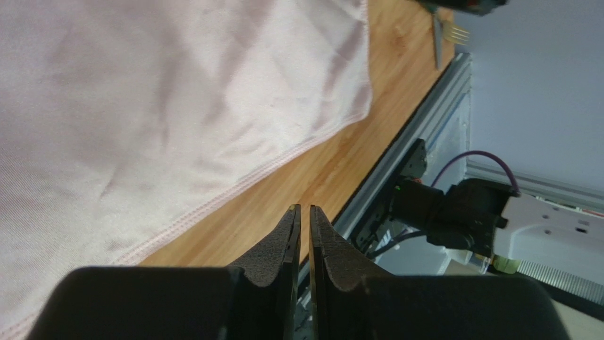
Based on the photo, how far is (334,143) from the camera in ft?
1.066

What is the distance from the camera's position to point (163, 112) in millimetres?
186

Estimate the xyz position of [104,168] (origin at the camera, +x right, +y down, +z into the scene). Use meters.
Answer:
(-0.113, -0.003, 0.171)

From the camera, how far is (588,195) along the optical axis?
603mm

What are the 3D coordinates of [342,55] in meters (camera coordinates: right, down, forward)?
(0.035, -0.113, 0.294)

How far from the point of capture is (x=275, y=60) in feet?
0.782

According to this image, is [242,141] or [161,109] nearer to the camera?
[161,109]

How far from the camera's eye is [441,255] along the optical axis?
2.609ft

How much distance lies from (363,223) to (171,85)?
0.977 feet

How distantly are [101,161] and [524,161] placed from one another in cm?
74.5

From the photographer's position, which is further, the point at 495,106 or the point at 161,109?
the point at 495,106

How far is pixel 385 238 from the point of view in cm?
46.8

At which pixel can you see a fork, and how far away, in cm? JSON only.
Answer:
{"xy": [454, 34], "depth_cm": 45.3}

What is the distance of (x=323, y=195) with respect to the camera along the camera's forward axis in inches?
13.24

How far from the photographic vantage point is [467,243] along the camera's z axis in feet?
1.165

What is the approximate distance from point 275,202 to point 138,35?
16.8cm

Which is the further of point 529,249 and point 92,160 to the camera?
point 529,249

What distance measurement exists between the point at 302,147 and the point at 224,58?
0.363 ft
